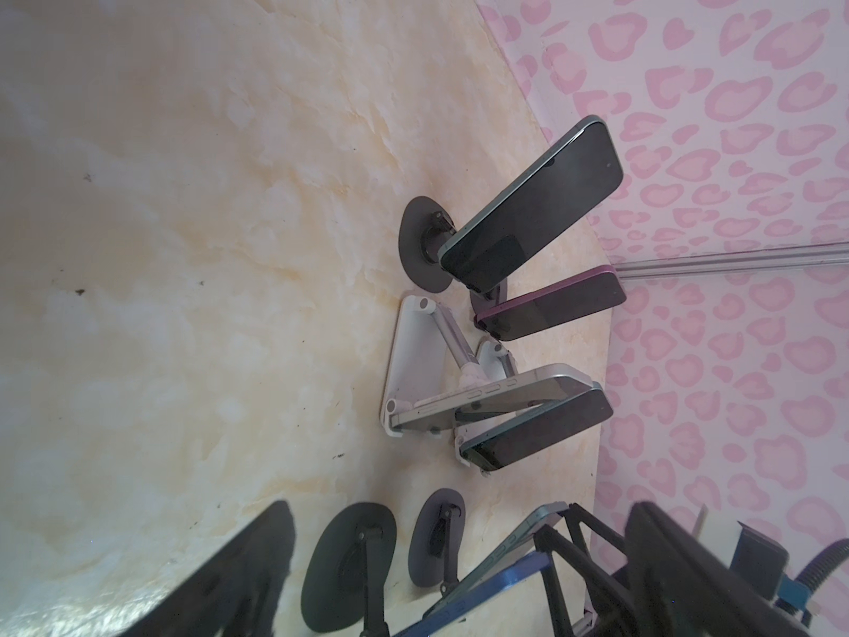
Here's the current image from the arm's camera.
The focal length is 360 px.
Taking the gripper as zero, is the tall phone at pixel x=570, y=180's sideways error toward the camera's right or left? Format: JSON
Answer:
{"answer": "right"}
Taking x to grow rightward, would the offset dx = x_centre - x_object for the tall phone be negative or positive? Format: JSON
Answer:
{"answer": "negative"}
